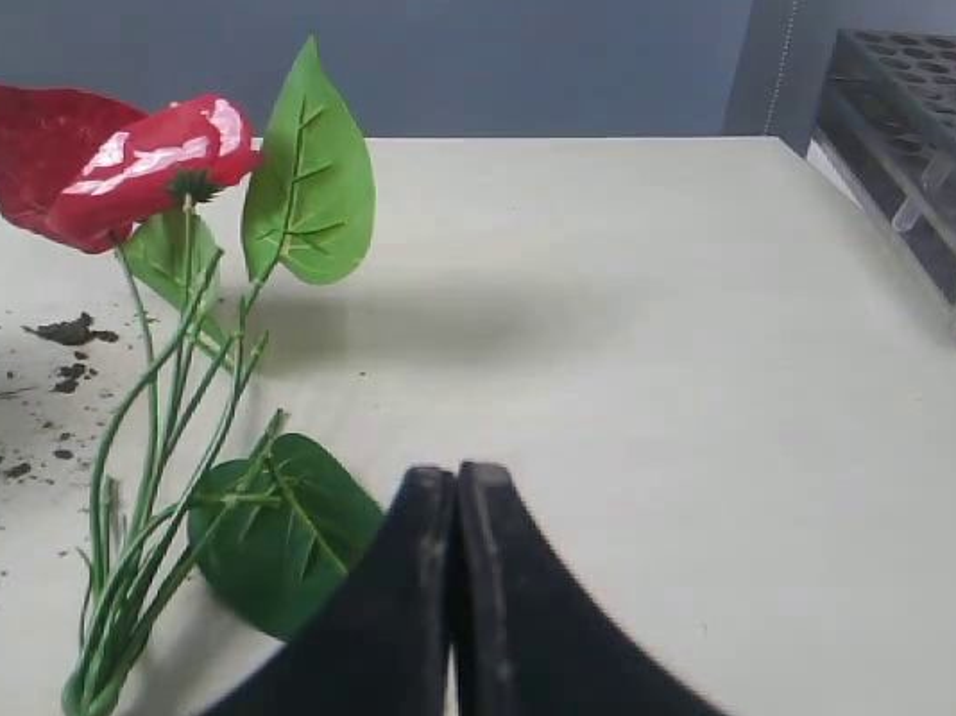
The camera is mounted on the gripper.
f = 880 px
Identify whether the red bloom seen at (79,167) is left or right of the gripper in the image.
Left.
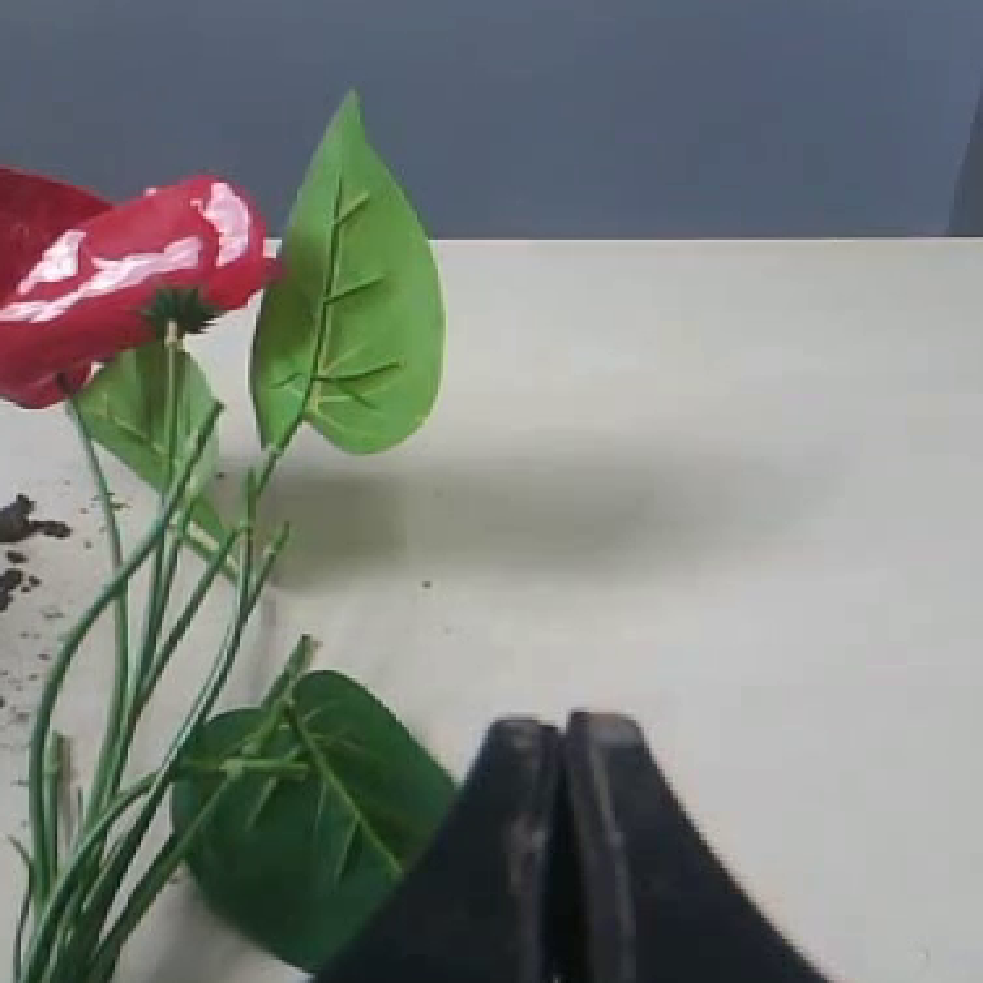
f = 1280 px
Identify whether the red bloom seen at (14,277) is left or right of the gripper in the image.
Left.
